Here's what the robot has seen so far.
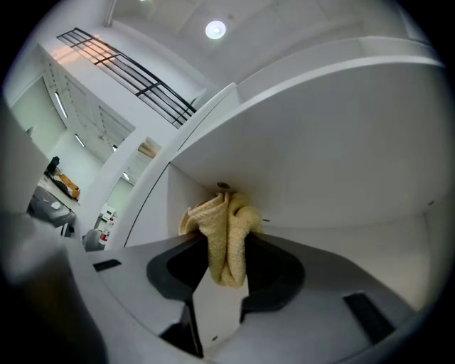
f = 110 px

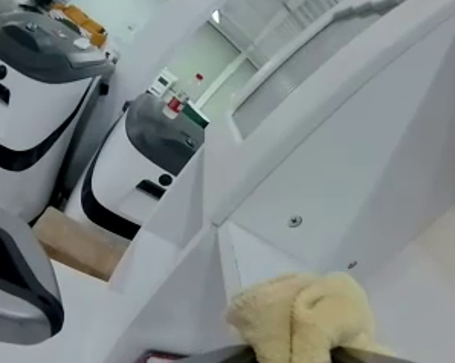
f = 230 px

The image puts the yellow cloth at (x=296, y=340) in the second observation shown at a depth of 3.1in.
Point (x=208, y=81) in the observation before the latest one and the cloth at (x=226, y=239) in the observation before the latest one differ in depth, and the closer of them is the cloth at (x=226, y=239) in the observation before the latest one.
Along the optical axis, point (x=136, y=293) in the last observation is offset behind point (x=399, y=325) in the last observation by 14.9in.
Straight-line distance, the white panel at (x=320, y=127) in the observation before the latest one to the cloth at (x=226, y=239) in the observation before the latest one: 3.9in.
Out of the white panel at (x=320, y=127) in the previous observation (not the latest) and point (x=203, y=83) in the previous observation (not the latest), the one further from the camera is point (x=203, y=83) in the previous observation (not the latest).
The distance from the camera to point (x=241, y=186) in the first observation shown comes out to 3.9in.
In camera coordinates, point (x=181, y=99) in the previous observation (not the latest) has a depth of 76.6in.
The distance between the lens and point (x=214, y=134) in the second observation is 14.7in.
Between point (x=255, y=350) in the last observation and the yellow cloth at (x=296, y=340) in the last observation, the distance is 0.7in.
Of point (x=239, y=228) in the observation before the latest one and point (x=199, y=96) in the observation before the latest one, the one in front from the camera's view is point (x=239, y=228) in the observation before the latest one.
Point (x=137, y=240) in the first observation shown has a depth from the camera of 2.7in.
